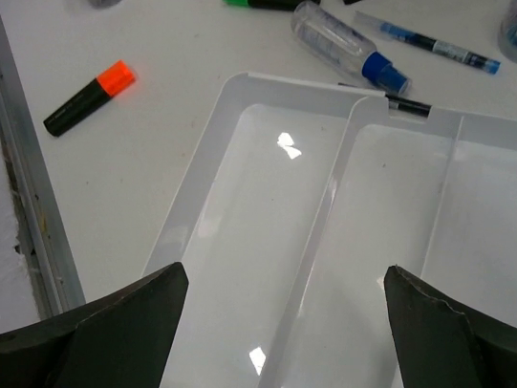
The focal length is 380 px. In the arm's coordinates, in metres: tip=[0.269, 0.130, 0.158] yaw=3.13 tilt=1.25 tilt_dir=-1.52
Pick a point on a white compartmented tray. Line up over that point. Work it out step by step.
White compartmented tray: at (288, 225)
Going straight down, the gripper lands at: (323, 320)
Error right in the picture ≈ -0.028 m
Error up in the picture ≈ 0.077 m
Picture right, in the arm's axes = (cos(yaw), sin(yaw)) = (cos(3.13), sin(3.13)) = (-1.000, 0.012)
Picture up, in the arm's axes = (-sin(yaw), cos(yaw)) = (-0.012, -1.000)
Move = error right × picture right + error up × picture up = -0.028 × (-1.000, 0.012) + 0.077 × (-0.012, -1.000) = (0.027, -0.077) m
Target = tip + move = (0.269, 0.130) + (0.027, -0.077) = (0.296, 0.053) m
Length of the move = √(0.027² + (-0.077)²) = 0.082 m
Lined up before the move (within 0.02 m)? 0.082 ≥ 0.02, so no
